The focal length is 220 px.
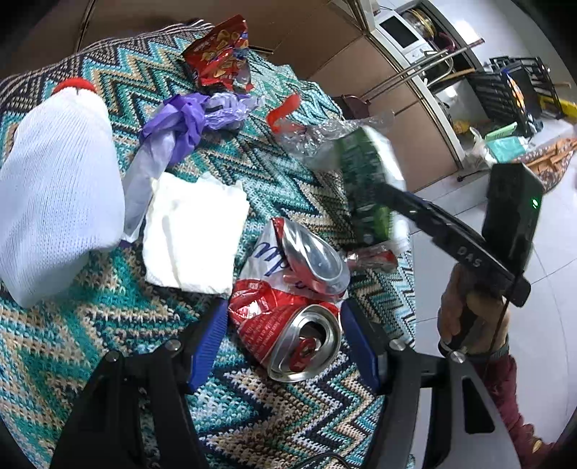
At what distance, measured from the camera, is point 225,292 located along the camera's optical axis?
0.367 ft

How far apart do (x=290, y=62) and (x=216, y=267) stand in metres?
0.891

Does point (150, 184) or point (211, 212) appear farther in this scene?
point (211, 212)

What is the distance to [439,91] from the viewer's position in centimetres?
103.4

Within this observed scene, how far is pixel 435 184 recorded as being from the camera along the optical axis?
103.7 cm

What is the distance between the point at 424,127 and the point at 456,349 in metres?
1.170

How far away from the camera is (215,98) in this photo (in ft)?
0.424

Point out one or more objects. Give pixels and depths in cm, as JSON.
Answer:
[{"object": "zigzag blanket", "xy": [108, 324], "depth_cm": 7.2}, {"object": "crushed red can", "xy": [284, 324], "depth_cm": 10.8}]

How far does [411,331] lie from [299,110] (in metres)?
0.367

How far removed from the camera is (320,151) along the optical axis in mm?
206

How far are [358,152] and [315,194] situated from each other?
6.2 centimetres

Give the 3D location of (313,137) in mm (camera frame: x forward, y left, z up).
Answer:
(195, -27, 102)

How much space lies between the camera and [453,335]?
0.168m

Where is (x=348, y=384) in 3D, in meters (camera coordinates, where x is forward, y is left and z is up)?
(0.158, -0.054, -0.122)

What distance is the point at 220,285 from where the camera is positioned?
0.109m

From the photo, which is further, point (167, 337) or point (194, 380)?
point (167, 337)

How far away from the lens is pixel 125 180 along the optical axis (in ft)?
0.288

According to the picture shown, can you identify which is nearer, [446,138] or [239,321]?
[239,321]
